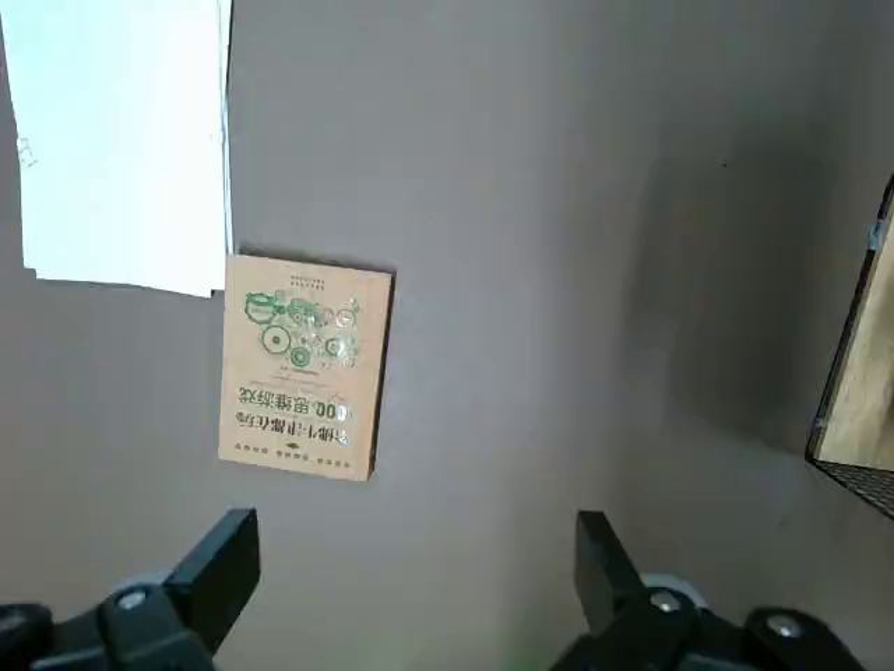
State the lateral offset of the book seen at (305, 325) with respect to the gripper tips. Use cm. 15 cm left
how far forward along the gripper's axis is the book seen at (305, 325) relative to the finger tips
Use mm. 414 mm
